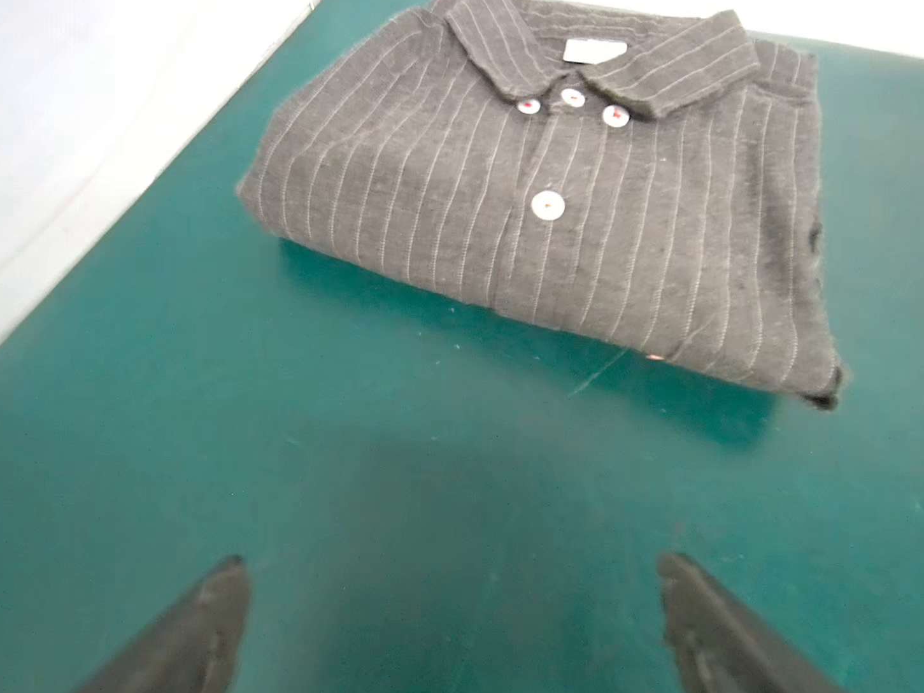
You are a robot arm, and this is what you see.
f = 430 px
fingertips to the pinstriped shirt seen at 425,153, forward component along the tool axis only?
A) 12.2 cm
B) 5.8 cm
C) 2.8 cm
A
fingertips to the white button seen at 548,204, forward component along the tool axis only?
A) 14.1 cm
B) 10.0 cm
B
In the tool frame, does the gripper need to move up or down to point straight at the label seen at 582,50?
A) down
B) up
B
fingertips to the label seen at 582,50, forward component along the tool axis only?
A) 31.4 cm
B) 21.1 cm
B
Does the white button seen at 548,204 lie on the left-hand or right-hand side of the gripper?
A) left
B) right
B
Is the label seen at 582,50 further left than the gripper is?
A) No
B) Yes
A
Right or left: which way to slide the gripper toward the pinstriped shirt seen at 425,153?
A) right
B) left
B
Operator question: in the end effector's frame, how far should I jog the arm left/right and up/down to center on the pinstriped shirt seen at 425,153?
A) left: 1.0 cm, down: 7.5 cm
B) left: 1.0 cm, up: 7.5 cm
B
